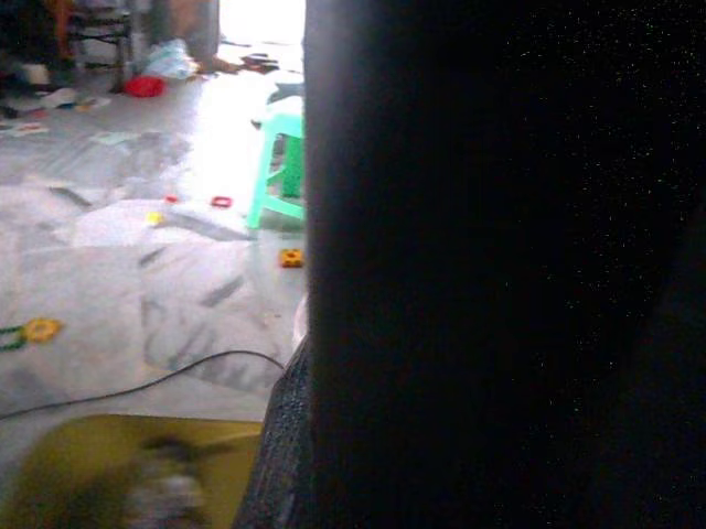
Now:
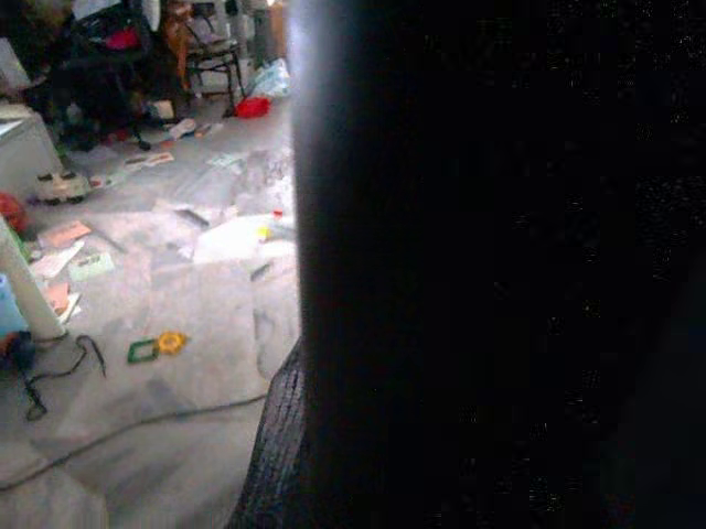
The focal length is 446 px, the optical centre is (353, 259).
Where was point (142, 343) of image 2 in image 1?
[6, 330]
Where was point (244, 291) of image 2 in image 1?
[131, 277]
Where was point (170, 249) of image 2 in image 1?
[42, 230]
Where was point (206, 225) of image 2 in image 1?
[88, 206]
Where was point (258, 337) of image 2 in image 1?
[146, 325]
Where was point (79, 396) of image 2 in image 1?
out of view
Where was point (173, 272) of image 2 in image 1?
[46, 255]
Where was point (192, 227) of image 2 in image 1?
[70, 207]
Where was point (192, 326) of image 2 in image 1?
[68, 313]
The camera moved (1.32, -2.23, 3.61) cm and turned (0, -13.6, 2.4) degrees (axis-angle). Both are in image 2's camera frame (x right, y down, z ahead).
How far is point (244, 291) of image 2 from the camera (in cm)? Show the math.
In image 1: (131, 277)
Lens distortion: small
Corrected for the turn = (131, 277) rotated by (0, 13.6, -2.4) degrees = (252, 282)
Disparity in y = 282 - 291 = -9 px, too small to triangulate
Depth ~ 127.3 cm
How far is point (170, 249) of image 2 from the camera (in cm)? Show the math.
In image 1: (42, 230)
Lens distortion: small
Corrected for the turn = (42, 230) rotated by (0, 13.6, -2.4) degrees = (178, 243)
Disparity in x = 178 - 170 = 8 px, too small to triangulate
Depth ~ 146.3 cm
